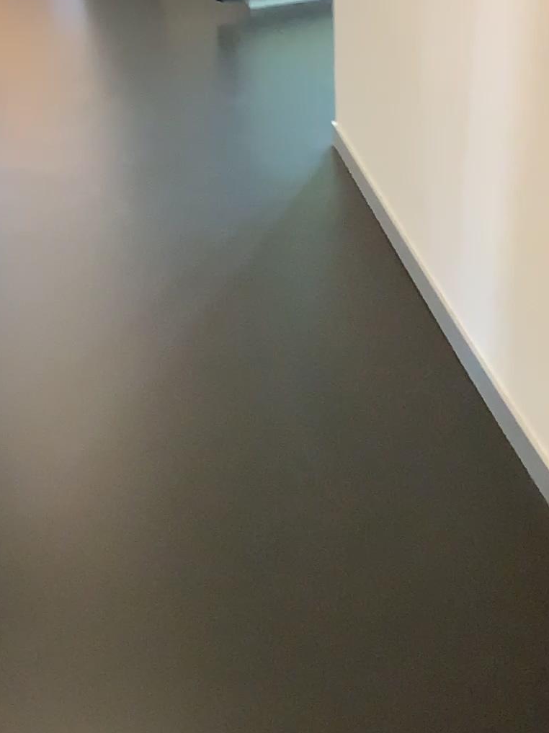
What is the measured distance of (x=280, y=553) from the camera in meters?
2.28

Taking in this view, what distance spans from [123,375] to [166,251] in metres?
0.69

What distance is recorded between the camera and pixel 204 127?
170 inches

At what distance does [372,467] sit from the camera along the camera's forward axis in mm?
2506

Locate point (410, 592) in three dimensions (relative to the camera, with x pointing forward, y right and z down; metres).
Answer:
(2.18, 0.25, 0.42)

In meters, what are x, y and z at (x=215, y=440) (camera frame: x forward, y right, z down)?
(2.61, -0.13, 0.17)

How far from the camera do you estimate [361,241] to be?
3428 millimetres

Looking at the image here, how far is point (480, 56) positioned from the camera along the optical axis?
243 centimetres

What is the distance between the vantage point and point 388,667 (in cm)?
202

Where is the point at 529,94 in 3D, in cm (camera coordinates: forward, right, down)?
(219, 49, -52)

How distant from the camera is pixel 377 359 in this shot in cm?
287

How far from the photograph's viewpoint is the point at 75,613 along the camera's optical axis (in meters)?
2.16

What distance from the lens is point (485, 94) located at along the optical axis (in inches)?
95.6
